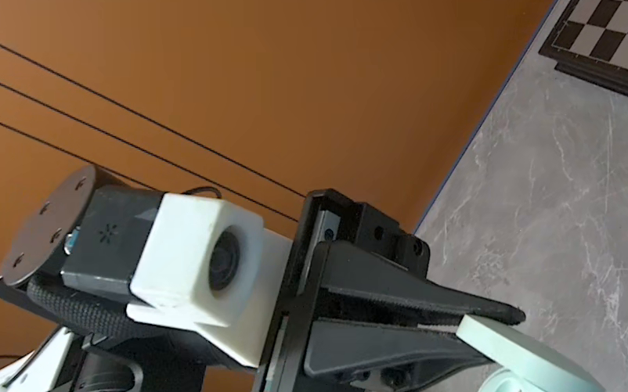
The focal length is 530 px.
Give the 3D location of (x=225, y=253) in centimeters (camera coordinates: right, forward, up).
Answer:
(-2.5, 18.5, -1.7)

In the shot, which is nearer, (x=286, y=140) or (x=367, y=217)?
(x=367, y=217)

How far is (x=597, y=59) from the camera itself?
1.727ft

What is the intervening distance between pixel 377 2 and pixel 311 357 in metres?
0.581

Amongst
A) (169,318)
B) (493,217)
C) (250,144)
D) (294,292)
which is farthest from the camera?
(250,144)

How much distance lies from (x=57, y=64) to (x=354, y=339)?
1.877 ft

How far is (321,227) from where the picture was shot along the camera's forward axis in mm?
248

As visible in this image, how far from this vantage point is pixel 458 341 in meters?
0.187

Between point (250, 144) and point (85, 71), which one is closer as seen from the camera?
point (85, 71)

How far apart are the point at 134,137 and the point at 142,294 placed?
0.571m

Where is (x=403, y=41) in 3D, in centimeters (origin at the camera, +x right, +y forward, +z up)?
(12.7, 72.7, 20.4)

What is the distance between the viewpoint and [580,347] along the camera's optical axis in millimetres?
458

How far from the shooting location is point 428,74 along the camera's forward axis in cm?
75.2

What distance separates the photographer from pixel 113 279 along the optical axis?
0.175 metres

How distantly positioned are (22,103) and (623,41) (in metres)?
0.657

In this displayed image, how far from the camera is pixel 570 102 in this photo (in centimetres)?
59.0

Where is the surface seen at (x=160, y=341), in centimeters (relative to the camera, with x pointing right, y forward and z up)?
(-7.5, 32.0, -7.2)

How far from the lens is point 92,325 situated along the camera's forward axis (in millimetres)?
274

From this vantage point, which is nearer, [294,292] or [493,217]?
[294,292]

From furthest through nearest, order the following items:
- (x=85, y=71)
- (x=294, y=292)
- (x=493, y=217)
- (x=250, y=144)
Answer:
(x=250, y=144)
(x=85, y=71)
(x=493, y=217)
(x=294, y=292)

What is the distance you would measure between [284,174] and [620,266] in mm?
461

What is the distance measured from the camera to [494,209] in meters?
0.639

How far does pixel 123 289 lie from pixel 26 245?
0.130 m
